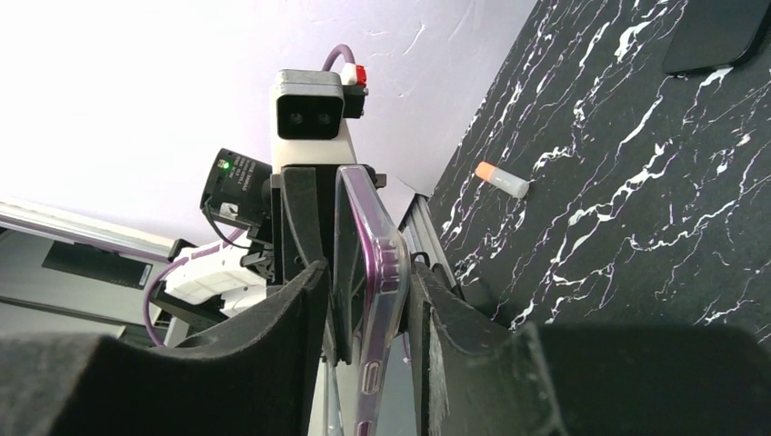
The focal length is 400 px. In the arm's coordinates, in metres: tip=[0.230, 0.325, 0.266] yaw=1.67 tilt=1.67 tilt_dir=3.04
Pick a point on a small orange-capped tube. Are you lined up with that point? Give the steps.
Small orange-capped tube: at (501, 179)
Going straight down, the gripper lands: right of the image
Error right in the image: about -0.081 m
Error up in the image: about 0.340 m
Image right, in the arm's axes = (cos(yaw), sin(yaw)) = (cos(1.67), sin(1.67)) = (-0.099, 0.995)
Image up, in the arm's axes = (-sin(yaw), cos(yaw)) = (-0.995, -0.099)
Move = error right * image right + error up * image up = -0.081 * (-0.099, 0.995) + 0.340 * (-0.995, -0.099) = (-0.330, -0.114) m
Goal = tip + move = (0.230, 0.325) + (-0.330, -0.114) = (-0.100, 0.211) m
Distance to move = sqrt((-0.330)^2 + (-0.114)^2) = 0.349 m
Lined up (within 0.02 m)? 0.349 >= 0.02, so no
